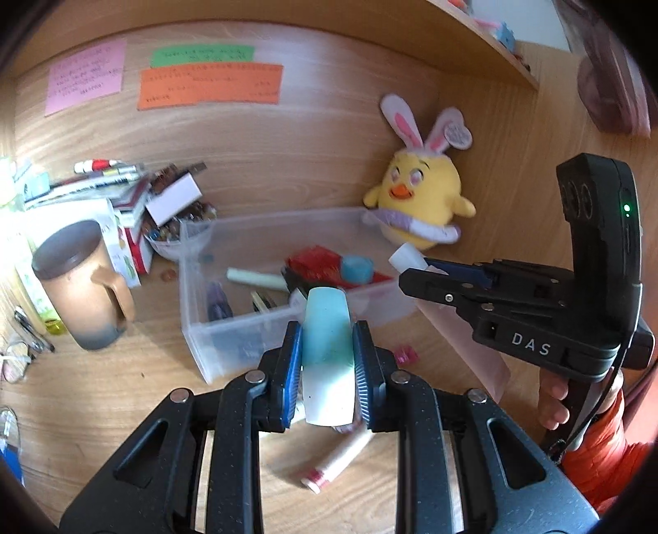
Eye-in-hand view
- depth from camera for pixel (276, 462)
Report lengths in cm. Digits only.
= 14.9
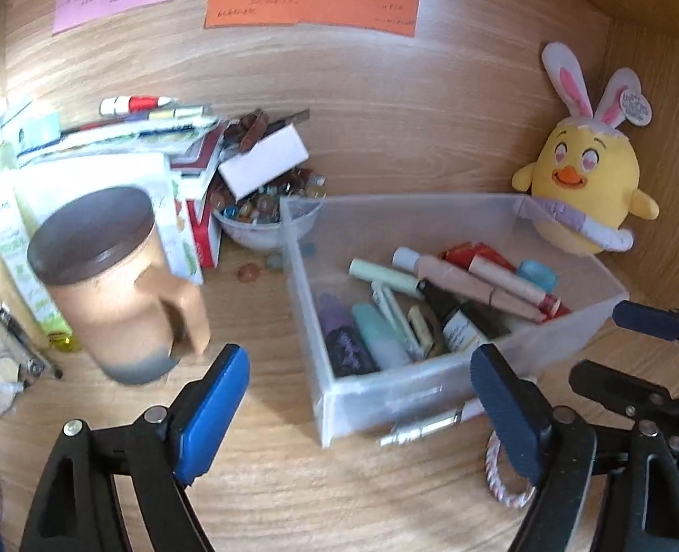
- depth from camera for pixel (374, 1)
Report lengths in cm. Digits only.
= 23.1
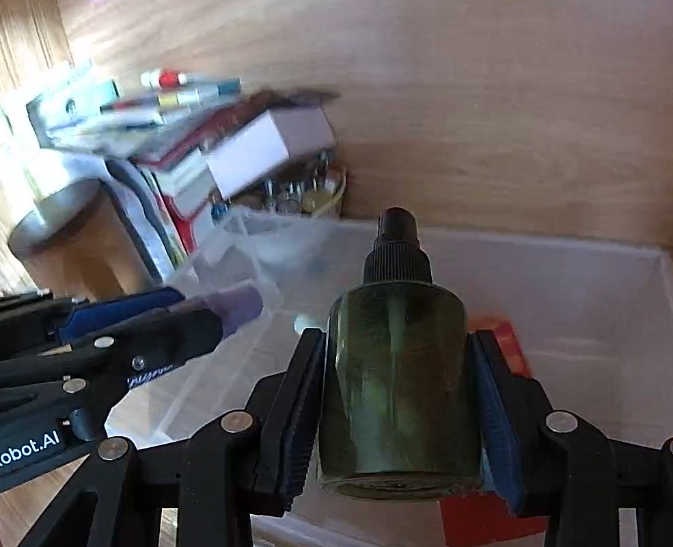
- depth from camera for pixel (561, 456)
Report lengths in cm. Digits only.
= 6.5
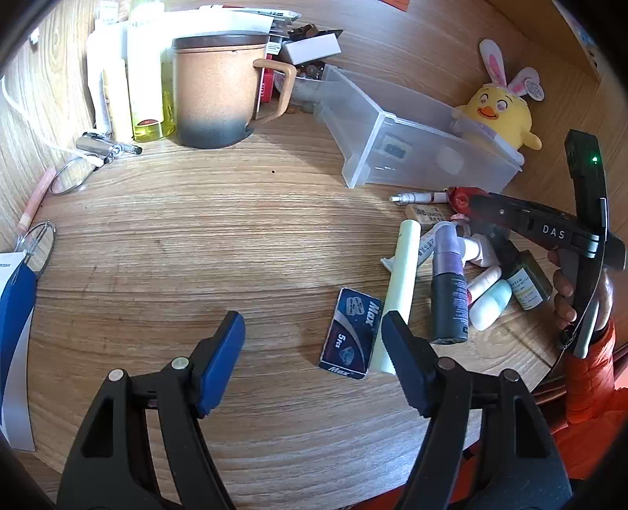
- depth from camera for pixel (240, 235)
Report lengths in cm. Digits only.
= 15.8
